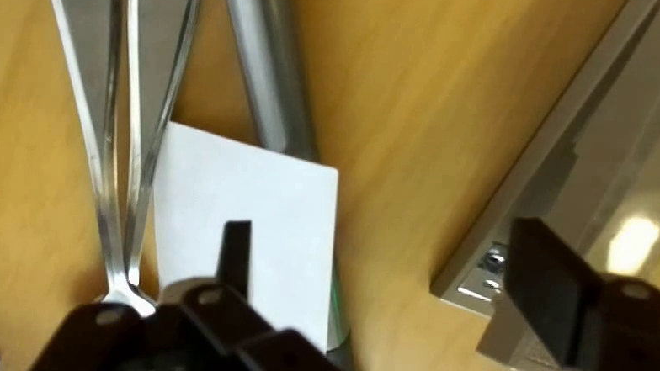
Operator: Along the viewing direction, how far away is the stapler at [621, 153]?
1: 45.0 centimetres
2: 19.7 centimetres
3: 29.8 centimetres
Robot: 2
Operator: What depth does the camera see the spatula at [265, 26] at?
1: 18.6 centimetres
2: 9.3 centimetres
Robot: 1
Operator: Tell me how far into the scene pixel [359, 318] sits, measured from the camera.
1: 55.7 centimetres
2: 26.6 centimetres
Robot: 2
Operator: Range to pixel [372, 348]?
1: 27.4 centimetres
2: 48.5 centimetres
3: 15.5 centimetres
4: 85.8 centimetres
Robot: 1
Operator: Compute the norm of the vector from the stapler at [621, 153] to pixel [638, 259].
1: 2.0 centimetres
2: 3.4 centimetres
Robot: 2
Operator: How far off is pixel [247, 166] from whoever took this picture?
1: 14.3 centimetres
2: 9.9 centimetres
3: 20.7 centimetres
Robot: 3
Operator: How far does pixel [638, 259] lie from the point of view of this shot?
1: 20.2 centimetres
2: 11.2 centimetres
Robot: 1
